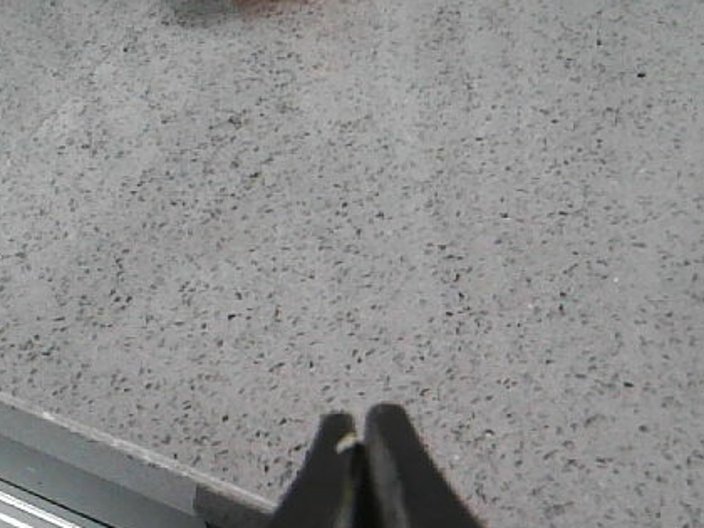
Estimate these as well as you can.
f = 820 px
The z-distance from the camera to the spot at <165, 411> is 267 mm.
Along the camera's viewing axis, the spot at <103, 319> is 294 mm out.
Looking through the camera, the spot at <12, 66> is about 400 mm away.
Along the camera's viewing axis, the spot at <190, 27> is 402 mm out.
The spot at <463, 401> is at a depth of 254 mm.
Along the camera's viewing axis, the spot at <597, 404> is 247 mm out.
The spot at <337, 64> is at a depth of 368 mm.
